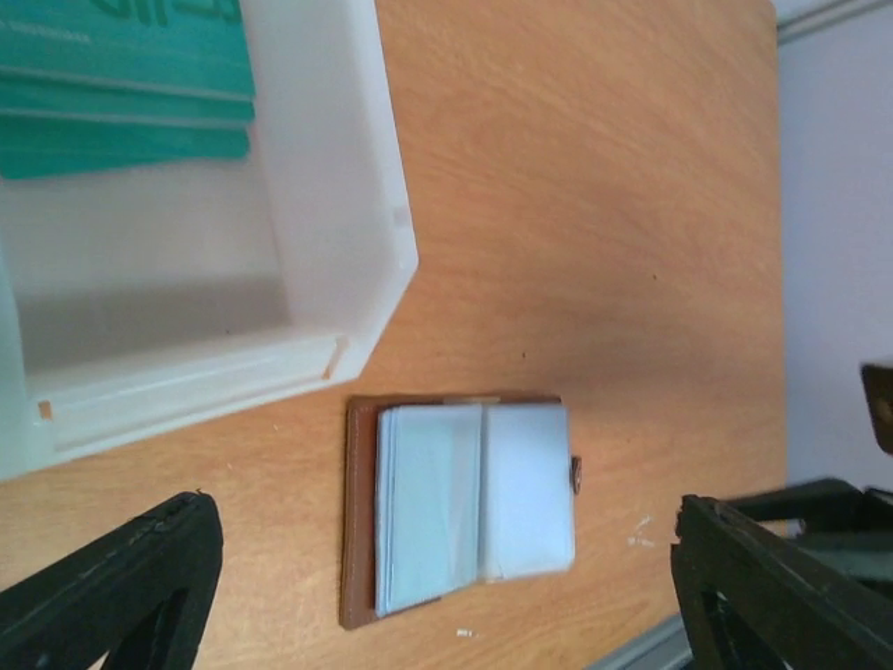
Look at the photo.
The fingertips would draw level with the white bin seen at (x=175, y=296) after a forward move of 0.11 m.
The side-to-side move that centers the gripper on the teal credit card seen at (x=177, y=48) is 0.10 m left.
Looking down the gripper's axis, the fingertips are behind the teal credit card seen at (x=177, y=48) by 0.14 m.
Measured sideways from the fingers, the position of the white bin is 0.10 m left.
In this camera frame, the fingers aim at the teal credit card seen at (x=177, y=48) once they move up.
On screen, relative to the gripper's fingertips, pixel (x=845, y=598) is lower.
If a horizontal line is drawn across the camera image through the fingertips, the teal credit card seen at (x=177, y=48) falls above it.
